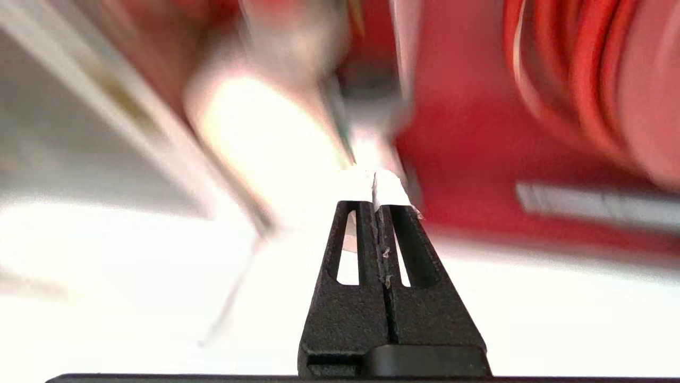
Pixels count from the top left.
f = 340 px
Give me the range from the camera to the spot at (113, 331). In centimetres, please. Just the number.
70.3

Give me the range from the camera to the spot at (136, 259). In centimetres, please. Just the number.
72.5

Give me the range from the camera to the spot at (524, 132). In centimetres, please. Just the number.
42.7

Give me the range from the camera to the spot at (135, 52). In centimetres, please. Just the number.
34.4

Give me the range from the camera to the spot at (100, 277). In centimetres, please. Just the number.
72.9

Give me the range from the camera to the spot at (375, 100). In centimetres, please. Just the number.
39.8

